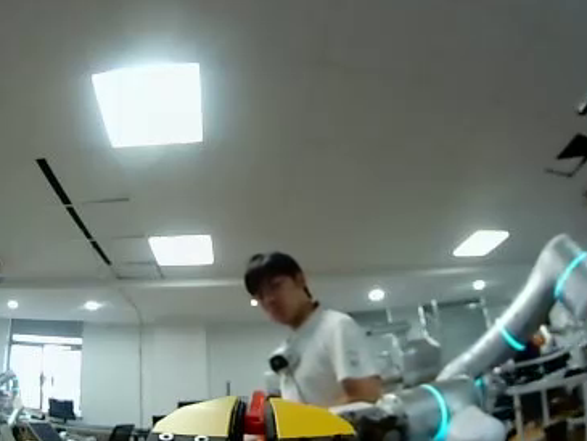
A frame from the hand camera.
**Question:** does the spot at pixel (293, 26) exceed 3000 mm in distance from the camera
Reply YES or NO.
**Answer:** NO

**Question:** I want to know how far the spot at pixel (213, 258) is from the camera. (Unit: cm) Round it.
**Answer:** About 347 cm.

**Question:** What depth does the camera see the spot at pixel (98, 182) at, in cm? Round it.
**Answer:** 217 cm or so.

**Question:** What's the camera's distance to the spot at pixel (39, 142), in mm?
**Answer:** The camera is 1705 mm from the spot at pixel (39, 142).

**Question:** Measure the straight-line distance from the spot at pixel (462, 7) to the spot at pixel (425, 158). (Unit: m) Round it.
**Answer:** 1.31 m or so.

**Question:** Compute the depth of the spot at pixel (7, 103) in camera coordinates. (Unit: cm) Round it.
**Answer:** About 137 cm from the camera.

